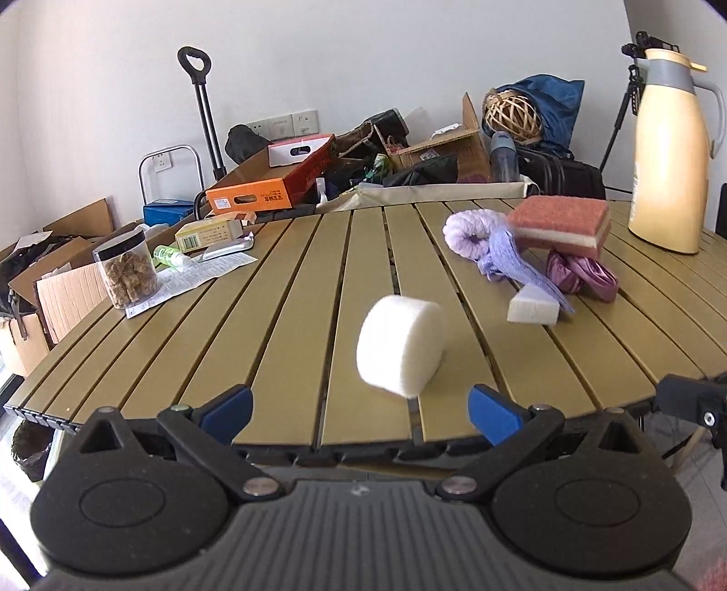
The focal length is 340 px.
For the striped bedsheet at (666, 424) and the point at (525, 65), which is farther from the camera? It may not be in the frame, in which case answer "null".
null
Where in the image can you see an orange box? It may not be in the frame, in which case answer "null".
(273, 187)
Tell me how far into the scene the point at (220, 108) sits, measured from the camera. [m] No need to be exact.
1.03
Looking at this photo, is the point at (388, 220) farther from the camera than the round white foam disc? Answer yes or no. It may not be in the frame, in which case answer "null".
Yes
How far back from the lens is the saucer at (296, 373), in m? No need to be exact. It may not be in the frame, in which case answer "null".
null
